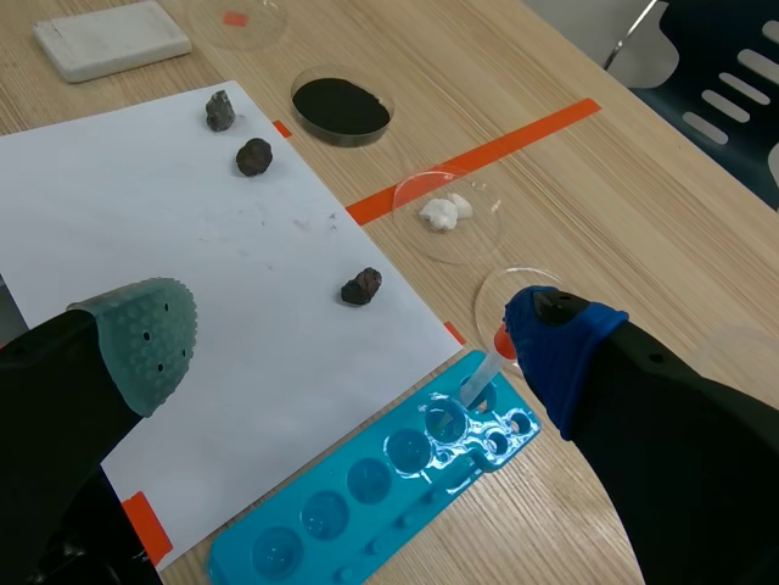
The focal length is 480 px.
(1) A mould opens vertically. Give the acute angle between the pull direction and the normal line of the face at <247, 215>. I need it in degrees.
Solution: approximately 0 deg
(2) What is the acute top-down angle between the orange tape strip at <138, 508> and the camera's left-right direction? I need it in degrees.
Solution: approximately 53 deg
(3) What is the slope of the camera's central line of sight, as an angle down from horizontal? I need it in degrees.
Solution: approximately 58 deg
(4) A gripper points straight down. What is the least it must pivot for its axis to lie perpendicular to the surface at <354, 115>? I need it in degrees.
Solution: approximately 1 deg
